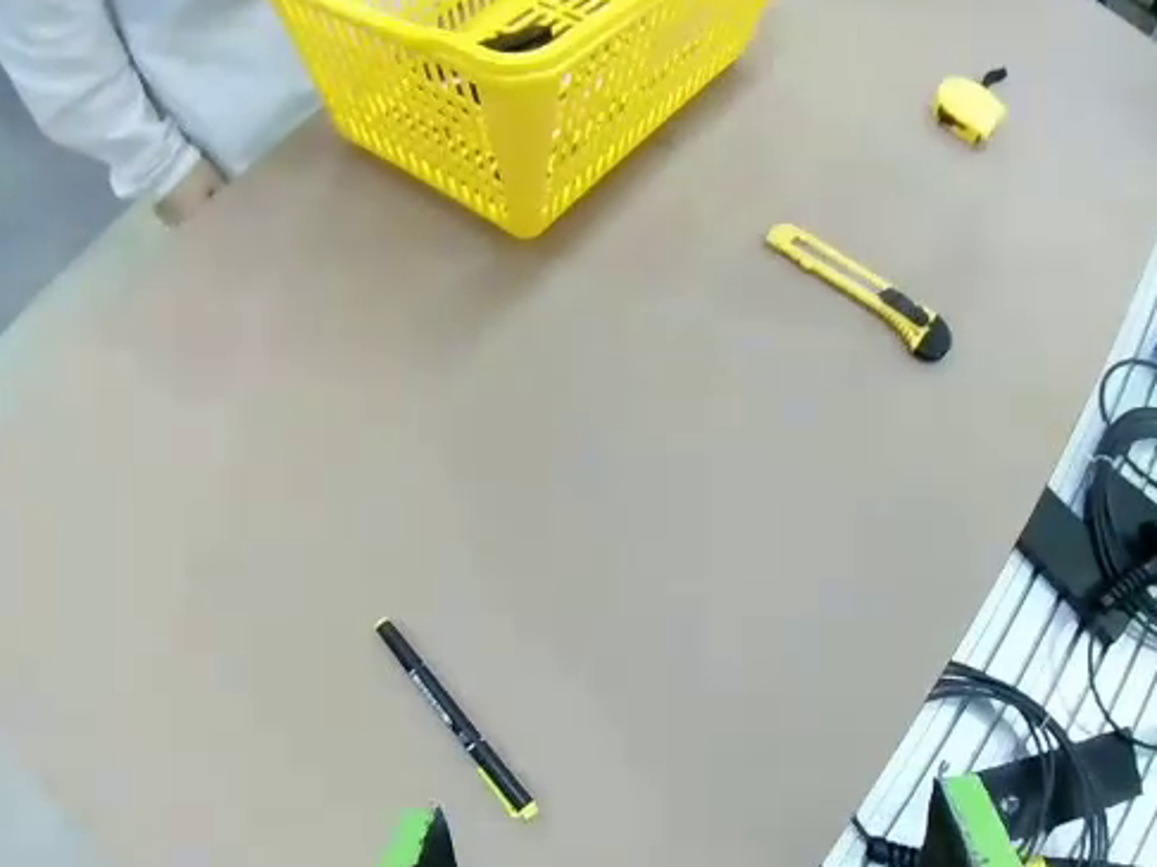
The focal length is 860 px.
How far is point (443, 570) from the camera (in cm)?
47.8
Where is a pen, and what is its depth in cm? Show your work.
Location: (455, 720)
Endpoints: (385, 620), (530, 818)
Apparent span = sqrt((530 - 385)**2 + (818 - 620)**2) = 245 px
Actual span ~ 13.3 cm
Distance from the camera = focal length * actual span / apparent span = 860 * 13.3 / 245 = 46.7 cm
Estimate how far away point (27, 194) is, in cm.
160.8
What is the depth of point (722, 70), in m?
0.619
